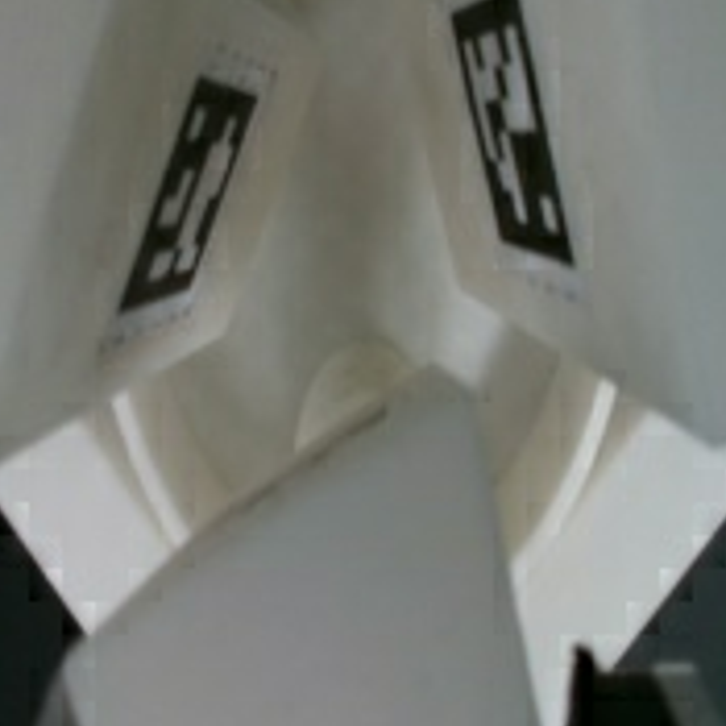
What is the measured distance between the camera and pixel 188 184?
0.277ft

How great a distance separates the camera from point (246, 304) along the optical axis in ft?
0.466

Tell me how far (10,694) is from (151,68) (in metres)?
0.145

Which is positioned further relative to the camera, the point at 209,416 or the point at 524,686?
the point at 209,416

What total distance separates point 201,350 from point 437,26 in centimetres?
6.7

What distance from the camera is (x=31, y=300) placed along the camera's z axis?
6.1 centimetres

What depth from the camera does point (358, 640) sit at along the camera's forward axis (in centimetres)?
5.3

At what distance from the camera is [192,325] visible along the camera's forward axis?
10.7 centimetres

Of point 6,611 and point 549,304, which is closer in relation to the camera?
point 549,304

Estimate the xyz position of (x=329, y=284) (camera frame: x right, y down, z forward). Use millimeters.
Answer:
(-7, -10, 142)

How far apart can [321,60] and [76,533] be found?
0.073 meters

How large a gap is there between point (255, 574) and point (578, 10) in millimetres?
41

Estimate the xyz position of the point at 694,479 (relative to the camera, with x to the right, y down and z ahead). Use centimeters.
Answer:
(6.3, 1.2, 12.7)

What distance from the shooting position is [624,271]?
6.7cm

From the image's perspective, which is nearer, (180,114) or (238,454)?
(180,114)

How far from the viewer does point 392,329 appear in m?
0.144

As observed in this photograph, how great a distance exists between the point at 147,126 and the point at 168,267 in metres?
0.021

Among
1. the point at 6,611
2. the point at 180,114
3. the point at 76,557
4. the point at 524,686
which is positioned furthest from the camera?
the point at 6,611

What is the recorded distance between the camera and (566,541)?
13.0 cm

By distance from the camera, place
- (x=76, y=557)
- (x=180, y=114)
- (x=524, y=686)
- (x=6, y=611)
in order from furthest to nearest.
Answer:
(x=6, y=611)
(x=76, y=557)
(x=180, y=114)
(x=524, y=686)

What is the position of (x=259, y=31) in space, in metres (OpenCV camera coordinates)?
(-0.014, -0.025, 0.086)

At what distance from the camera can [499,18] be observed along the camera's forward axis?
3.07 inches
